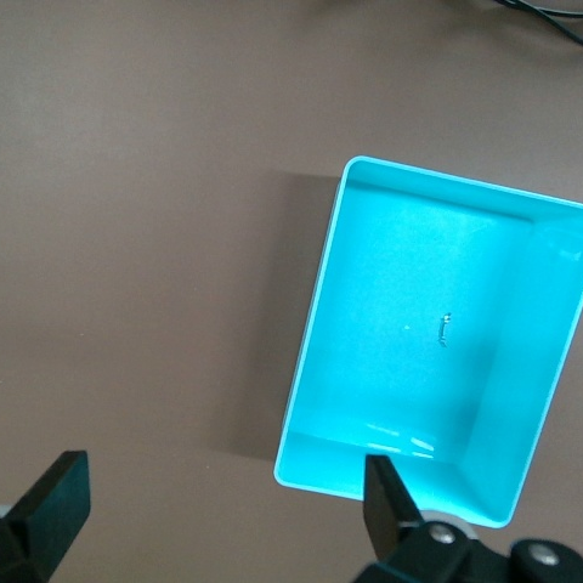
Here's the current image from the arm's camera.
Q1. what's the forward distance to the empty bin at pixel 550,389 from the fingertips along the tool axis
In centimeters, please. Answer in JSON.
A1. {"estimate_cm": 27.5}

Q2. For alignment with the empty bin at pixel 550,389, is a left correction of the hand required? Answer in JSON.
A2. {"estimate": false}

